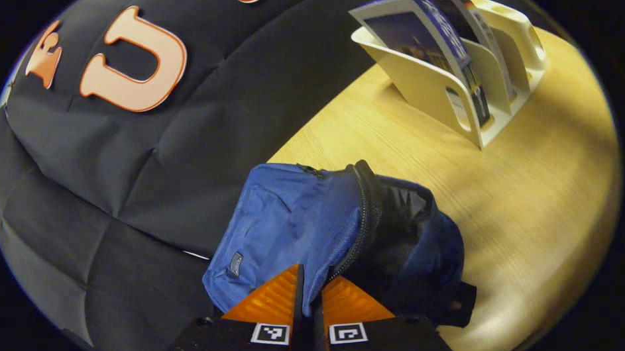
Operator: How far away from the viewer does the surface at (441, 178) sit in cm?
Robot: 27.0 centimetres
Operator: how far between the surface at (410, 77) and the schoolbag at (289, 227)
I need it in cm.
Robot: 31.8 centimetres
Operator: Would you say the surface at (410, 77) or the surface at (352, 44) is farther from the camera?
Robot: the surface at (352, 44)
